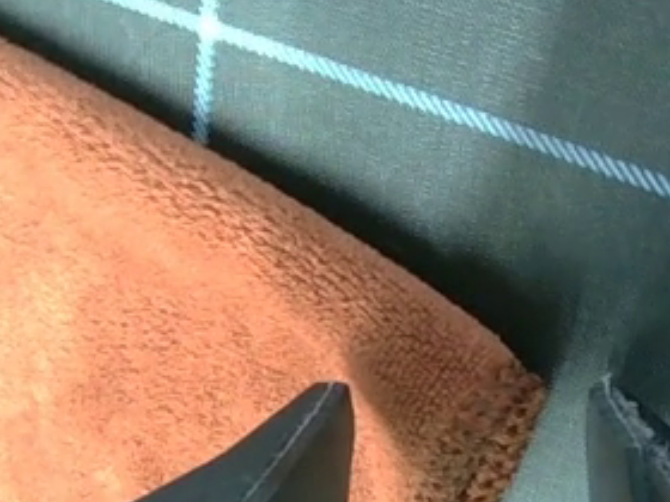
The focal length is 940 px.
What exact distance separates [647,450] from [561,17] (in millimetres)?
62

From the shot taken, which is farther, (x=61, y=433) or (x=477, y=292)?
(x=61, y=433)

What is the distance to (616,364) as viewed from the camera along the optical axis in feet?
0.48

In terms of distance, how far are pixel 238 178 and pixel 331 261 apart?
2.2cm

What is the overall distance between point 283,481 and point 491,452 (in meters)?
0.06

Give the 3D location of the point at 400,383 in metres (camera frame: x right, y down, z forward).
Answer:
(0.011, 0.021, 0.151)

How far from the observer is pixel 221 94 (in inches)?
6.69

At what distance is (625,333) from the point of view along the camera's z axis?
14.3 cm

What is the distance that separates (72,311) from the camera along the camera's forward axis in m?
0.19

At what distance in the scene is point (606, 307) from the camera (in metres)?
0.14

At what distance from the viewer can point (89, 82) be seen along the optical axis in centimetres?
18.6

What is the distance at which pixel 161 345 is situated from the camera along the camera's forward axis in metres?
0.18

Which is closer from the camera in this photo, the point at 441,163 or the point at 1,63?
the point at 441,163

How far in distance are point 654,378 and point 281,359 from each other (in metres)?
0.06

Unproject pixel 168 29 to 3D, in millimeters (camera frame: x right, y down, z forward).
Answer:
(-28, -38, 171)

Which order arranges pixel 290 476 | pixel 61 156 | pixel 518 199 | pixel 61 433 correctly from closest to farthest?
pixel 290 476, pixel 518 199, pixel 61 156, pixel 61 433

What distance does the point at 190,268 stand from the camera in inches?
6.62
